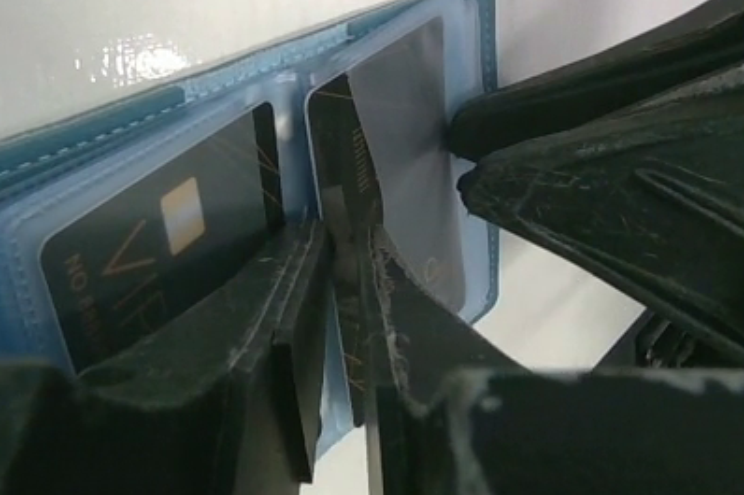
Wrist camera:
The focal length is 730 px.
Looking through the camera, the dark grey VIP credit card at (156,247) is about 11.9 centimeters away.
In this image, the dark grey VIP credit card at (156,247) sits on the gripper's left.
